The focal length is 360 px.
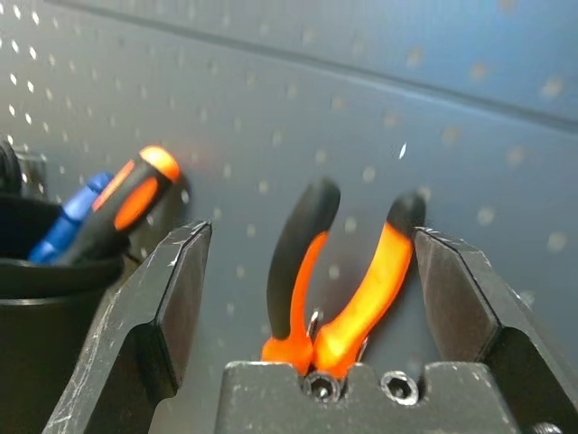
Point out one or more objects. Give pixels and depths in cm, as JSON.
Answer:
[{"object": "handles", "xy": [369, 289], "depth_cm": 15.4}]

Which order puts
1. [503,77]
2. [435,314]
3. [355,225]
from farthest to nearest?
1. [355,225]
2. [503,77]
3. [435,314]

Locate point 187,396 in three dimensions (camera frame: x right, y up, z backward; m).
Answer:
(-0.062, -0.117, -0.233)

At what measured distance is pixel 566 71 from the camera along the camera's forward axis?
12.3 centimetres

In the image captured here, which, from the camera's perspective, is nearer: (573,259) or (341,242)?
(573,259)

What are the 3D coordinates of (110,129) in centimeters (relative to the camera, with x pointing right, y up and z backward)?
(-11.4, 5.9, -23.7)

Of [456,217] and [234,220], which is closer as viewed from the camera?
[456,217]

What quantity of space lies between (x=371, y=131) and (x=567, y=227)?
3.18 inches

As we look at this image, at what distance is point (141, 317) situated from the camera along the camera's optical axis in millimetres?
78

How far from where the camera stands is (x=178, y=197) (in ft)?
0.705

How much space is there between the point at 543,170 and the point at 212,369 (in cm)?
19.7

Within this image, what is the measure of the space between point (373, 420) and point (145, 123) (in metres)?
0.213

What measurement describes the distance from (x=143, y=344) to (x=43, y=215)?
0.534 ft

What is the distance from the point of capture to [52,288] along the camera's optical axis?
0.481 feet

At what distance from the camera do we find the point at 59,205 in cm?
20.6

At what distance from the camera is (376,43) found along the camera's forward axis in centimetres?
15.2

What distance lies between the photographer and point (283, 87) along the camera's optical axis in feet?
0.572

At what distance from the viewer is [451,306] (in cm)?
9.9
